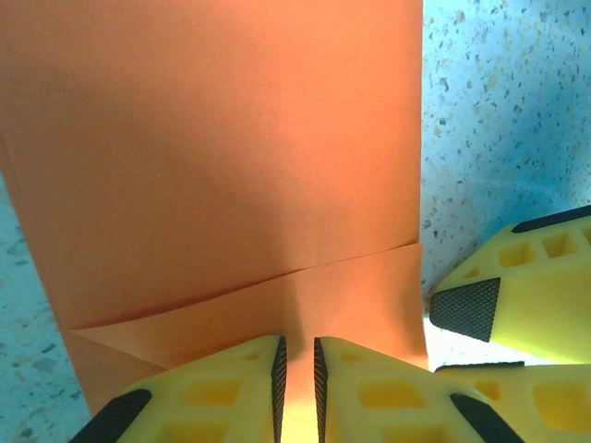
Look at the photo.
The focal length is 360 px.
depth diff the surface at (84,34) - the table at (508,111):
-6.2 cm
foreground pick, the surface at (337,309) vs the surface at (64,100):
The surface at (64,100)
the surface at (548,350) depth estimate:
11.3 cm
